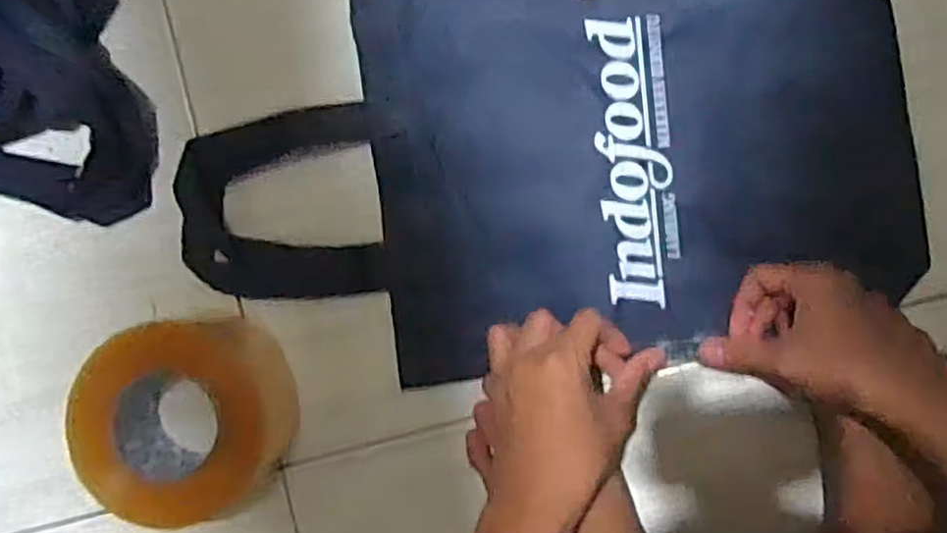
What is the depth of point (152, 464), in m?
0.487
